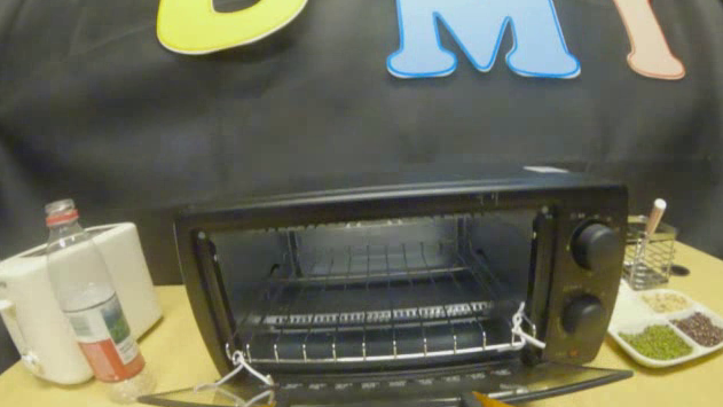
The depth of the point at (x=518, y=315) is 0.28 m.
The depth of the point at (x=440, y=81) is 0.57 m.
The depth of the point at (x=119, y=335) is 0.28 m.
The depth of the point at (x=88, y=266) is 0.27 m.
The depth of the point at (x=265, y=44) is 0.57 m.
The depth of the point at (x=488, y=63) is 0.56 m.
